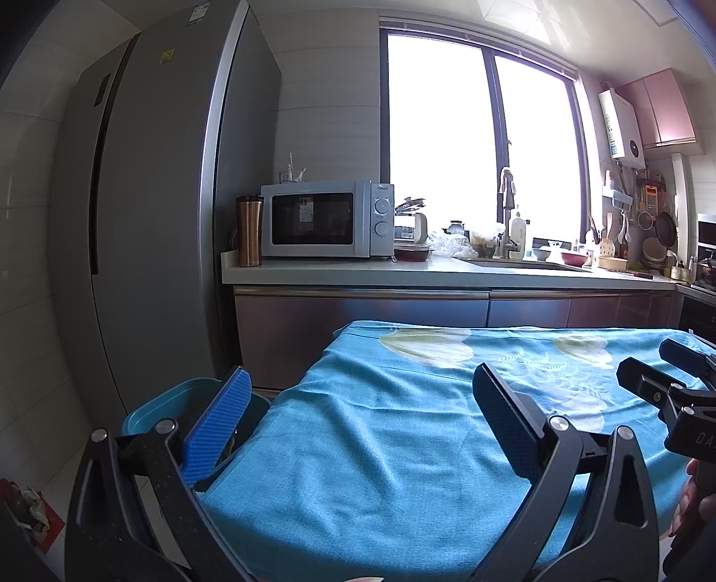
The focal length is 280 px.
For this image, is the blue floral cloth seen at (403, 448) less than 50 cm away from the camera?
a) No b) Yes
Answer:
b
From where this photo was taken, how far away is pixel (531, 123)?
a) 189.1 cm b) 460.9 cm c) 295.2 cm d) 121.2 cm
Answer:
d
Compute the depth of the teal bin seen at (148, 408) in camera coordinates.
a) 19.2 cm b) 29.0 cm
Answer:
b
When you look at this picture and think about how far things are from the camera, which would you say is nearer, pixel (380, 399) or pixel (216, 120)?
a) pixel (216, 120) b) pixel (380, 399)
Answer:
b
